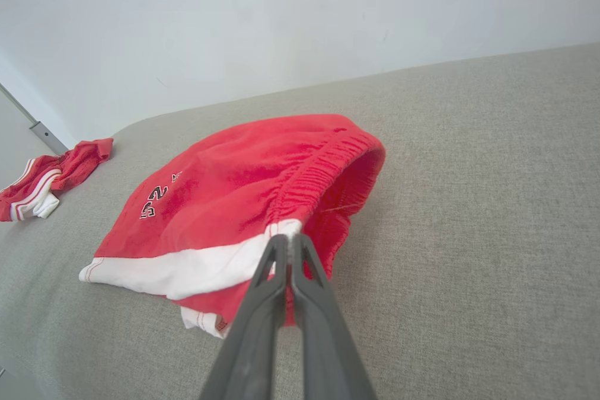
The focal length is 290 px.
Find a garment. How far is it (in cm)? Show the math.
Location: (53, 173)
Opposite edges: (4, 221), (88, 141)
Span in pixels = sqrt((88 - 4)^2 + (221 - 141)^2) = 116 px
Real span: about 17.3 cm
Distance from the camera = focal length * real span / span in pixels = 290 * 17.3 / 116 = 43.2 cm
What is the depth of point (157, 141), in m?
0.454
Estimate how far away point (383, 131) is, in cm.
27.6
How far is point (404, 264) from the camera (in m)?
0.186
